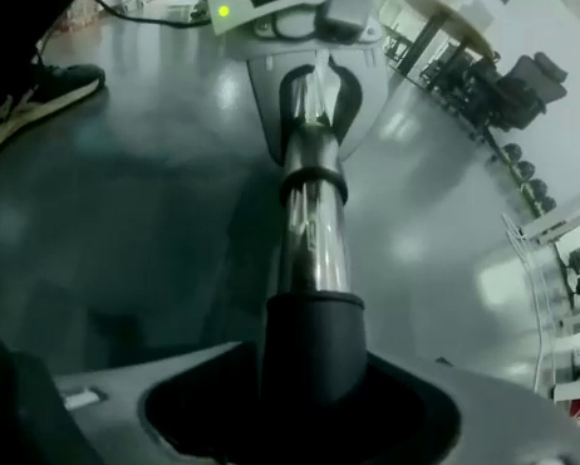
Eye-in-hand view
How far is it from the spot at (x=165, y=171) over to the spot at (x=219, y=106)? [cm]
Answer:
roughly 14.3 cm
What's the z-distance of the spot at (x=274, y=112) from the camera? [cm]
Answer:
I'd estimate 14.5 cm.
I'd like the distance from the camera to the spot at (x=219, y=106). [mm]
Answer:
241 mm from the camera.
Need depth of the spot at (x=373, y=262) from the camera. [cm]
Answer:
Its depth is about 17.5 cm.
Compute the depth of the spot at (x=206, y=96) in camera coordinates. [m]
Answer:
I'd say 0.250 m.
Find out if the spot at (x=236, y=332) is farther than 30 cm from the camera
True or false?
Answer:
False.
